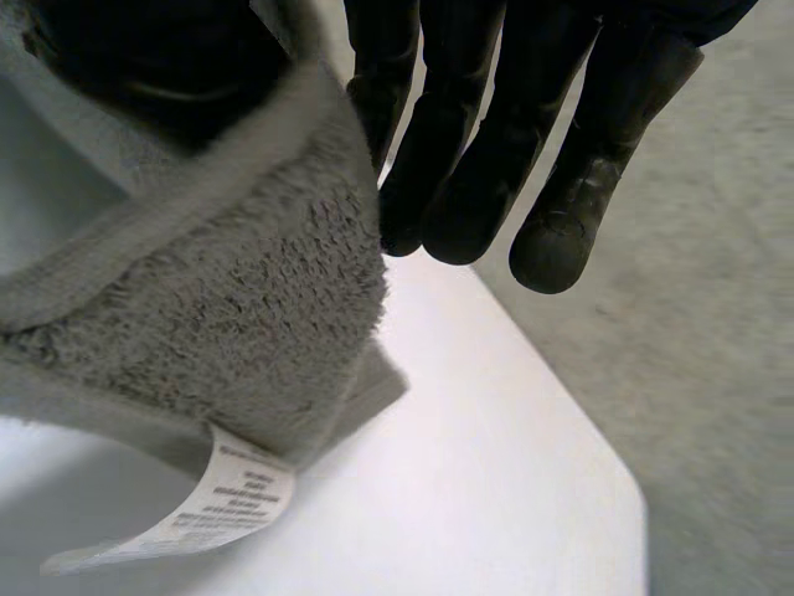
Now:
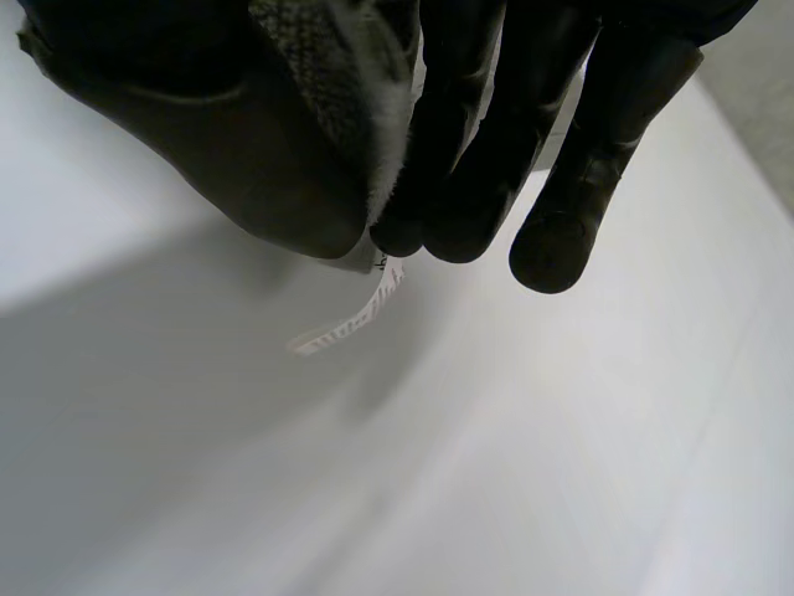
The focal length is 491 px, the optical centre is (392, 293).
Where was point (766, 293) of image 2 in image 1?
[572, 507]
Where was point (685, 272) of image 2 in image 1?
[495, 514]
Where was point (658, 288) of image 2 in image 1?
[469, 543]
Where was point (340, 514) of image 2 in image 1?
out of view
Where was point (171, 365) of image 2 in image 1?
out of view
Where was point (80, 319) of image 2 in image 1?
out of view
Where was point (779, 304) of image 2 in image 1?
[585, 514]
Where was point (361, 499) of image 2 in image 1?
out of view
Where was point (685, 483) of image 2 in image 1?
out of view
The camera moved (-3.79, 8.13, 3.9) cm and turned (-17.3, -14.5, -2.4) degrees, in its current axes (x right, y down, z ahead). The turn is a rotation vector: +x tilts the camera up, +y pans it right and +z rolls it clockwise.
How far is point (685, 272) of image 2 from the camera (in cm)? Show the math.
In image 1: (495, 514)
Lens distortion: small
Without the rotation = (495, 514) rotated by (17.3, 14.5, 2.4) degrees = (613, 370)
Shift in y = 370 − 272 = 98 px
Pixels from centre = 370 − 293 = 77 px
Depth = (focal length × move down − pixels from centre × move ahead) ÷ shift = (491 × 8.13 − 77 × 3.9) ÷ 98 = (3991.83 − 300.3) ÷ 98 = 3691.53 ÷ 98 = 37.7 cm
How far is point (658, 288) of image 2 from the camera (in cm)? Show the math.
In image 1: (469, 543)
Lens distortion: small
Without the rotation = (469, 543) rotated by (17.3, 14.5, 2.4) degrees = (583, 392)
Shift in y = 392 − 288 = 104 px
Pixels from centre = 392 − 293 = 99 px
Depth = (focal length × move down − pixels from centre × move ahead) ÷ shift = (491 × 8.13 − 99 × 3.9) ÷ 104 = (3991.83 − 386.1) ÷ 104 = 3605.73 ÷ 104 = 34.7 cm
